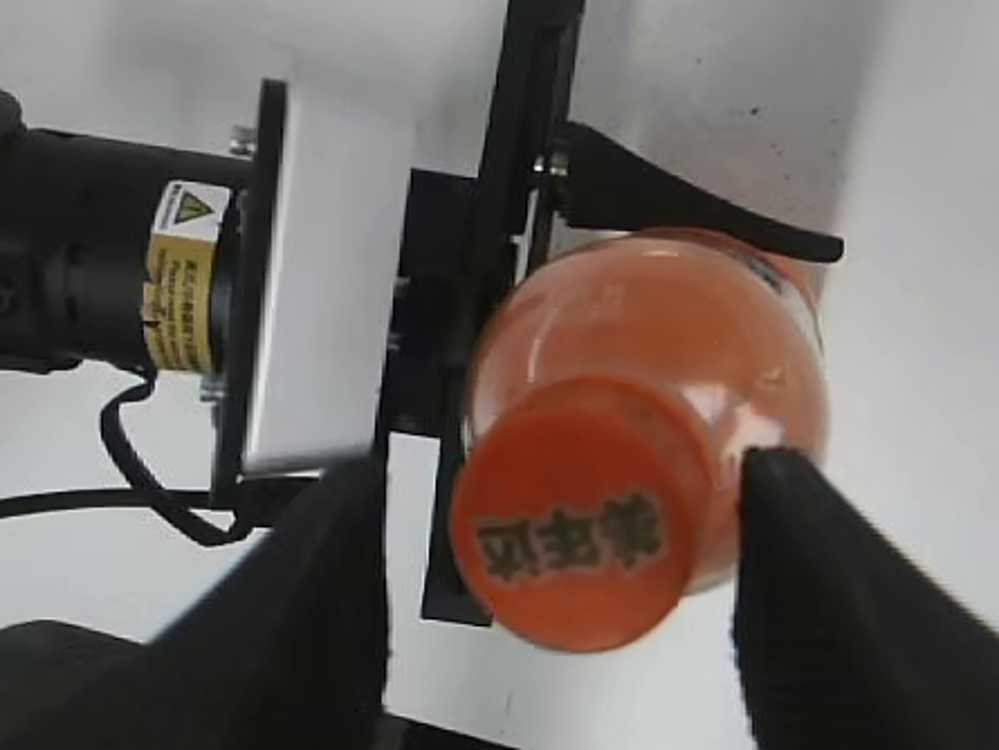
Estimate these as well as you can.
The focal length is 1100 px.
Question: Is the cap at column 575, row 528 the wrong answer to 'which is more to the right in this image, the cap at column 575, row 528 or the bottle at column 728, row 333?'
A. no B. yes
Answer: B. yes

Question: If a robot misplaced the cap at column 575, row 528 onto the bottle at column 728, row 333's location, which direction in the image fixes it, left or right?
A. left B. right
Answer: A. left

